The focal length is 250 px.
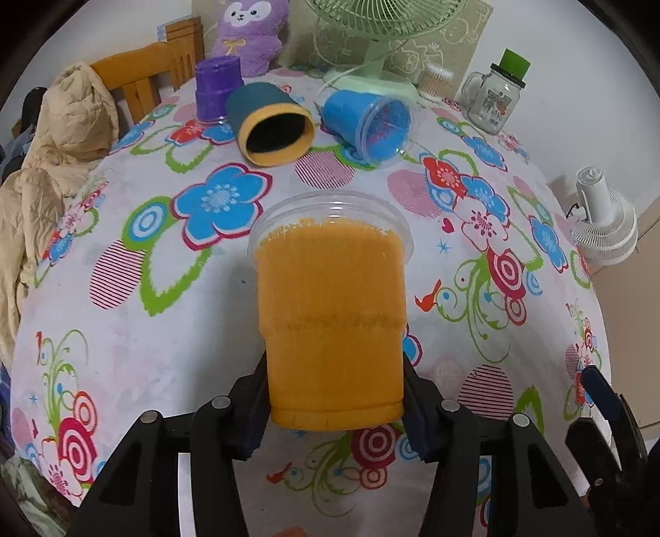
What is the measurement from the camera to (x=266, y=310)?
0.088 m

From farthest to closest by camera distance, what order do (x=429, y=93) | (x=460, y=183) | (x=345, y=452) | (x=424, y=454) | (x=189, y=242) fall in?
(x=429, y=93)
(x=460, y=183)
(x=189, y=242)
(x=345, y=452)
(x=424, y=454)

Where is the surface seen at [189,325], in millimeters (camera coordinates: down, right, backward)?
(23, -88, -138)

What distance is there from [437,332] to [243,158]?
0.736 ft

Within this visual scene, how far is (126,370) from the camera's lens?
0.117m

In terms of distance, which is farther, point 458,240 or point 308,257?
point 458,240

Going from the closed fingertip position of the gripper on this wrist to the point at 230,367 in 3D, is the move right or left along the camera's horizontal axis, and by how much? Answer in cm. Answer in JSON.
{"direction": "left", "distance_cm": 5.8}

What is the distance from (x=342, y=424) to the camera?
0.240ft

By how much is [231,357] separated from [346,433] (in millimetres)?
78

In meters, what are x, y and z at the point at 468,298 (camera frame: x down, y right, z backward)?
(0.008, 0.104, -0.175)

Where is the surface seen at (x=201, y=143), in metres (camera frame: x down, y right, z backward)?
(-0.156, -0.141, -0.215)

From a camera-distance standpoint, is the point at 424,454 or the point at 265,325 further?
the point at 265,325

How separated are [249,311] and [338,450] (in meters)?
0.097

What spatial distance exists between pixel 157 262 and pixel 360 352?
15.9 centimetres

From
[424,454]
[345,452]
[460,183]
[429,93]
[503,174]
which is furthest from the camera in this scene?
[429,93]

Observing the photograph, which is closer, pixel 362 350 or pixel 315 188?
pixel 362 350

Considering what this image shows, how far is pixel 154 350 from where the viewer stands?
0.127 metres

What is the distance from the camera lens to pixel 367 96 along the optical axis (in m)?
0.180

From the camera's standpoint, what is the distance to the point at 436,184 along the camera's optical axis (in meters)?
0.229

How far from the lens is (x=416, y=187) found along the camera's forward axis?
221mm

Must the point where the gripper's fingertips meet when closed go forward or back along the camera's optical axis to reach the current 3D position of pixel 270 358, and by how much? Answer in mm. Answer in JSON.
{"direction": "back", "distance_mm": 44}

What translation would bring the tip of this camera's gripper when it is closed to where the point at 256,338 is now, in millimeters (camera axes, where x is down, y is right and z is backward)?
(-5, -44, -11)

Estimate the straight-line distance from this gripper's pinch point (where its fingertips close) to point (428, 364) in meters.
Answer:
0.066

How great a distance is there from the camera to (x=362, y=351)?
0.079m

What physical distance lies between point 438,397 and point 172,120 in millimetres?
400

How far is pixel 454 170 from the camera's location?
0.250 m

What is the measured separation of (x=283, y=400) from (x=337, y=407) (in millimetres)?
19
